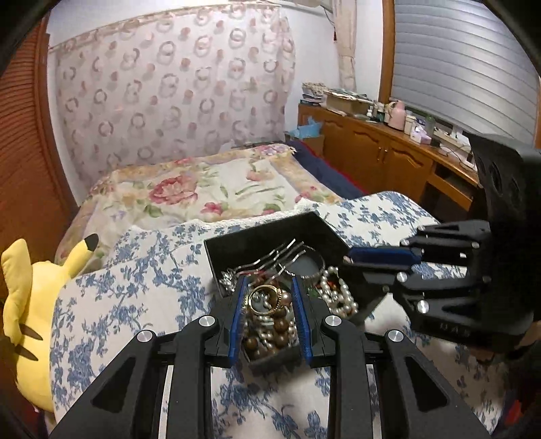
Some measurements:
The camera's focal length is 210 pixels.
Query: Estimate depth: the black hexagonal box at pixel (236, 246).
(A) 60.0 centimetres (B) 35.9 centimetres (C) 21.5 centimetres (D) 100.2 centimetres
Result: C
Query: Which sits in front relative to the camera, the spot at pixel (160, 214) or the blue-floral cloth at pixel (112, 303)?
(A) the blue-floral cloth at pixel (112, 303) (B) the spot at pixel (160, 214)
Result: A
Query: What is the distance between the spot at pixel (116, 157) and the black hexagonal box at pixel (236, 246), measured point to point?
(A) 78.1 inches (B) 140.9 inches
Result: A
